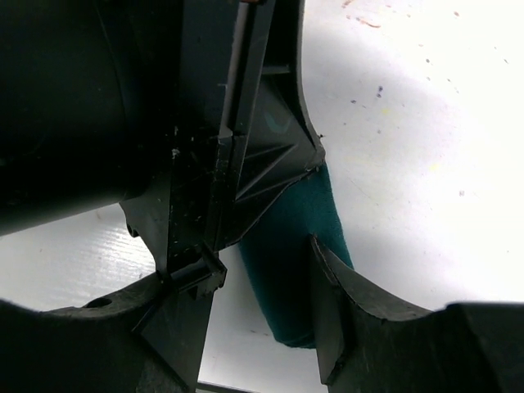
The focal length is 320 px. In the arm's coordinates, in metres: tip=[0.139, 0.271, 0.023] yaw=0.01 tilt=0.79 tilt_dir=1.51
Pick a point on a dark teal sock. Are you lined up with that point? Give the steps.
Dark teal sock: pixel (304, 210)
Where the gripper would land if lowered vertically: (257, 233)
Error right in the image ≈ 0.023 m
Error up in the image ≈ 0.010 m
Image right, in the arm's axes = (cos(yaw), sin(yaw)) = (cos(0.01), sin(0.01)) = (1.000, 0.010)
Image up, in the arm's axes = (-sin(yaw), cos(yaw)) = (-0.010, 1.000)
Move = error right × image right + error up × image up = 0.023 × (1.000, 0.010) + 0.010 × (-0.010, 1.000) = (0.023, 0.010) m
Target = tip + move = (0.139, 0.271) + (0.023, 0.010) = (0.162, 0.281) m
Distance to move = √(0.023² + 0.010²) = 0.025 m
Lined up (within 0.02 m)? 0.025 ≥ 0.02, so no
